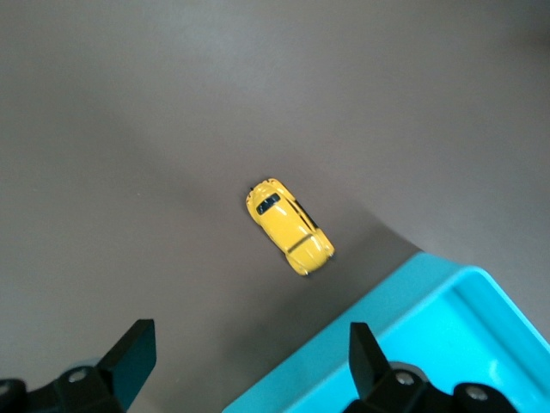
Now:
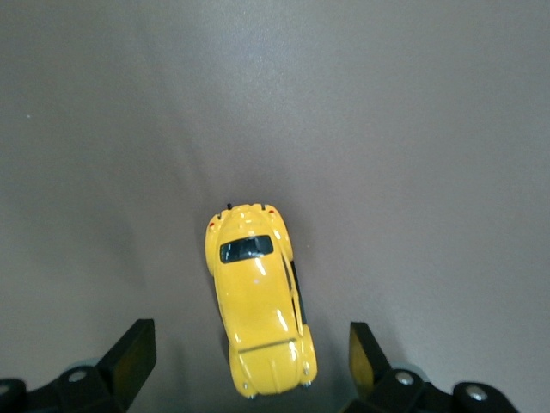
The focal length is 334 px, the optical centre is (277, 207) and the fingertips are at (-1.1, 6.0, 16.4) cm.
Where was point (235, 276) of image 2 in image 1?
[270, 219]
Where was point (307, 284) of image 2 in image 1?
[308, 207]
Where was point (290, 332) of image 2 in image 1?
[308, 232]
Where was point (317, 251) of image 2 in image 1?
[307, 189]
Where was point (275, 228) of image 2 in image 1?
[277, 188]
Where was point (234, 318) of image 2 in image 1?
[279, 239]
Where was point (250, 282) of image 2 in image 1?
[278, 218]
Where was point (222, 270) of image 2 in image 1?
[262, 218]
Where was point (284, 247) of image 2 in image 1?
[285, 194]
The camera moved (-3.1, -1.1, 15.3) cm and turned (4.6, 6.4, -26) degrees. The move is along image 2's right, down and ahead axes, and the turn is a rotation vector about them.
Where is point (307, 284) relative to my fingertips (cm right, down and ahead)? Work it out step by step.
Same point in image 1: (308, 207)
Lens distortion: small
Corrected for the turn = (308, 207) rotated by (-4.6, -6.4, 26) degrees = (263, 238)
Shift in y = 238 − 284 = -46 px
Pixels from centre = 238 − 207 = 31 px
Depth = (focal length × move down − pixels from centre × move ahead) ÷ shift = (334 × (-1.1) − 31 × 15.3) ÷ (-46) = (-367.4 − 474.3) ÷ (-46) = -841.7 ÷ (-46) = 18.3 cm
Right of the camera = (x − centre x) × depth ÷ focal length = (307 − 277) × 18.3 ÷ 334 = 1.6 cm
Down from the camera = (y − centre y) × depth ÷ focal length = (284 − 207) × 18.3 ÷ 334 = 4.2 cm
From the fingertips = (right, down, depth) − fingertips = (1.6, 4.2, 18.3) − (-1.1, 6.0, 16.4) = (2.7, -1.8, 1.9) cm
Between the fingers? no
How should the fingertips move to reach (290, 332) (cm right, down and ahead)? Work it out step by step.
Same point in image 1: (308, 232)
Lens distortion: small
Corrected for the turn = (308, 232) rotated by (-4.6, -6.4, 26) degrees = (252, 261)
Shift in y = 261 − 332 = -71 px
Pixels from centre = 261 − 207 = 54 px
Depth = (focal length × move down − pixels from centre × move ahead) ÷ shift = (334 × (-1.1) − 54 × 15.3) ÷ (-71) = (-367.4 − 826.2) ÷ (-71) = -1193.6 ÷ (-71) = 16.8 cm
Right of the camera = (x − centre x) × depth ÷ focal length = (290 − 277) × 16.8 ÷ 334 = 0.7 cm
Down from the camera = (y − centre y) × depth ÷ focal length = (332 − 207) × 16.8 ÷ 334 = 6.3 cm
From the fingertips = (right, down, depth) − fingertips = (0.7, 6.3, 16.8) − (-1.1, 6.0, 16.4) = (1.8, 0.3, 0.4) cm
Between the fingers? yes
